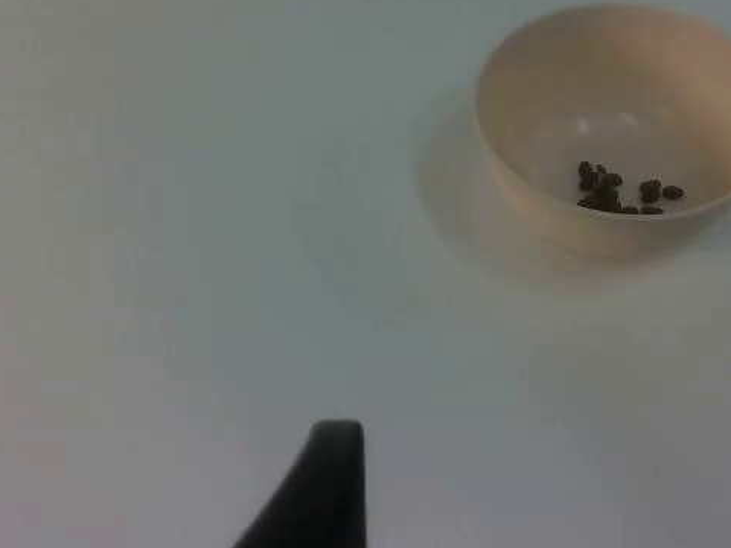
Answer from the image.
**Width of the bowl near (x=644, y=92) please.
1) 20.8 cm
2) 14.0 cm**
2

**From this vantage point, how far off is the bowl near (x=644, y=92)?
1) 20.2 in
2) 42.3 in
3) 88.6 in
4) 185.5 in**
1

